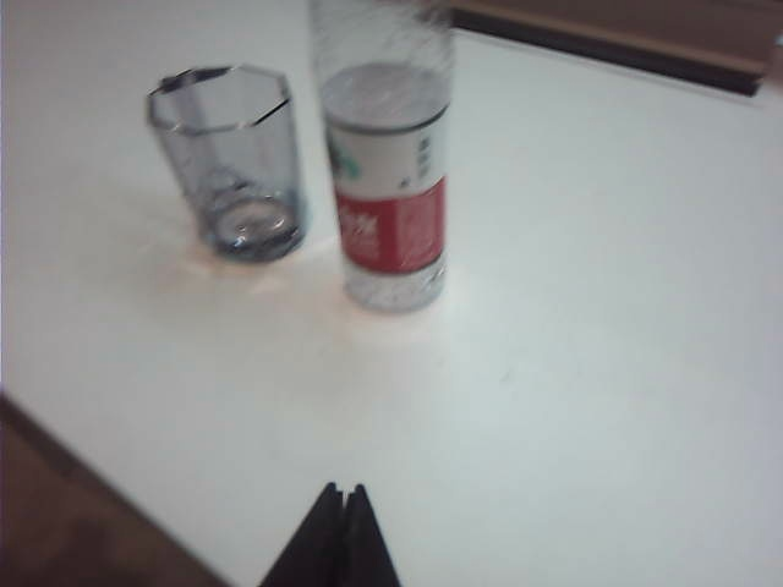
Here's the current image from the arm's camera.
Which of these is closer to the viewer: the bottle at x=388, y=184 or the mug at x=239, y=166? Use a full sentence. Comparing how far the bottle at x=388, y=184 and the mug at x=239, y=166 are from the camera, the nearer is the bottle.
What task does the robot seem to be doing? It seems to be getting ready to handle the things on the white table.
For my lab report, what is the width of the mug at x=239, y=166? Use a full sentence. The width across the mug at x=239, y=166 works out to 7.0 cm.
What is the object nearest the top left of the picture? An empty drinking glass
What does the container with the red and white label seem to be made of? Clear plastic
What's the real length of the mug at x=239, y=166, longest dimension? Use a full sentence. In the real world, the longest dimension of the mug at x=239, y=166 is about 11.6 cm.
